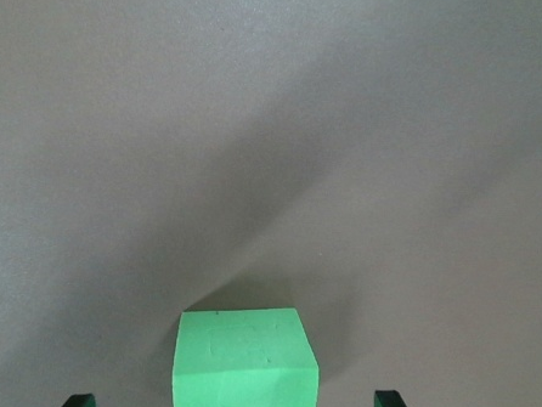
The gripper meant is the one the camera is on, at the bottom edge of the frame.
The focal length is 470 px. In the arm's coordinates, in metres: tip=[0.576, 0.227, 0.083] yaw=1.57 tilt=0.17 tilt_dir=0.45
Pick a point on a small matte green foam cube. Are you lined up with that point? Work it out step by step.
Small matte green foam cube: at (246, 366)
Where the gripper would land: (231, 299)
Offset right in the picture ~ 0.005 m
Offset up in the picture ~ -0.007 m
Picture right, in the arm's axes = (cos(yaw), sin(yaw)) = (cos(1.57), sin(1.57)) = (0.001, 1.000)
Picture up, in the arm's axes = (-sin(yaw), cos(yaw)) = (-1.000, 0.001)
Move = offset right * picture right + offset up * picture up = 0.005 * (0.001, 1.000) + (-0.007) * (-1.000, 0.001) = (0.007, 0.005) m
Goal = tip + move = (0.576, 0.227) + (0.007, 0.005) = (0.583, 0.232) m
Distance to move = sqrt(0.007**2 + 0.005**2) = 0.009 m
Lined up (within 0.02 m)? 0.009 < 0.02, so yes
